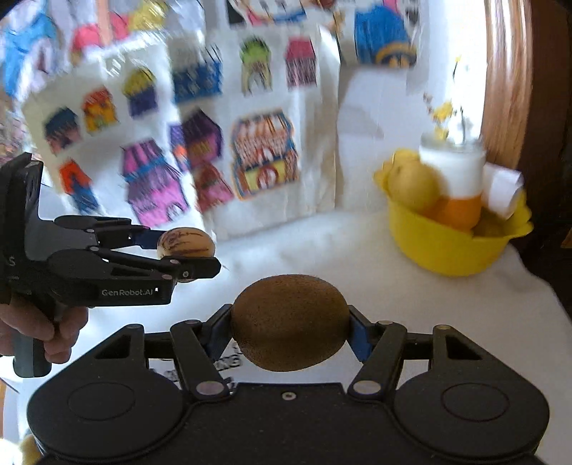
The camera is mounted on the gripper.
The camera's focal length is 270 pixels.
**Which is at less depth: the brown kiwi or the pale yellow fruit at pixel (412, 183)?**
The brown kiwi is in front.

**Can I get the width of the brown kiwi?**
Around 5.3 cm, I'd say.

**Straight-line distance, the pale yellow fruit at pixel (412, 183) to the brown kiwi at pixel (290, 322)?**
About 19.6 cm apart.

